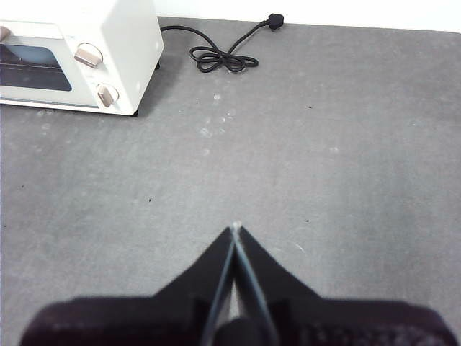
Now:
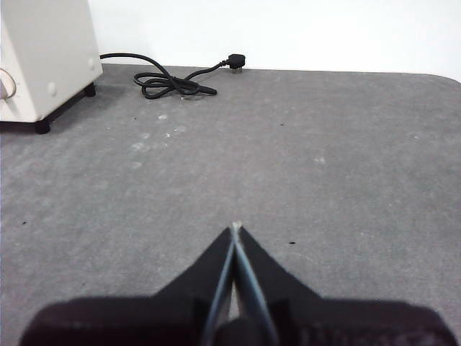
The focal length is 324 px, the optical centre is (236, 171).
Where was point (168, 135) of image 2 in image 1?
[223, 119]
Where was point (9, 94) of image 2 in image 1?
[114, 99]
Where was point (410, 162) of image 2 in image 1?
[400, 153]
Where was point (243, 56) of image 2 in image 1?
[282, 16]
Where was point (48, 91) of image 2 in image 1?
[136, 89]
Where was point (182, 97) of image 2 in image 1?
[230, 70]
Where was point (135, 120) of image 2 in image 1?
[197, 101]
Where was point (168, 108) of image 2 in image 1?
[220, 85]
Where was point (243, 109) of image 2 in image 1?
[280, 86]
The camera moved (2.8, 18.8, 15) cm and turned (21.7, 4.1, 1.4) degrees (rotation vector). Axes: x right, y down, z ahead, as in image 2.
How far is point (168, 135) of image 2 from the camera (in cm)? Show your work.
In image 1: (223, 119)
Lens distortion: small
With the camera's turn undone = (223, 119) rotated by (-21.7, -4.1, -1.4) degrees = (199, 244)
Disparity in y = 244 - 135 = 109 px
Pixels from centre = 244 - 171 = 73 px
Depth = (focal length · move down - pixels from centre · move ahead) / disparity = (324 · 18.8 - 73 · 15) / 109 = (6091.2 - 1095) / 109 = 4996.2 / 109 = 45.8 cm
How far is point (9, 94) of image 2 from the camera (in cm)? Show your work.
In image 1: (114, 99)
Lens distortion: small
With the camera's turn undone = (114, 99) rotated by (-21.7, -4.1, -1.4) degrees = (88, 226)
Disparity in y = 226 - 94 = 132 px
Pixels from centre = 226 - 171 = 55 px
Depth = (focal length · move down - pixels from centre · move ahead) / disparity = (324 · 18.8 - 55 · 15) / 132 = (6091.2 - 825) / 132 = 5266.2 / 132 = 39.9 cm
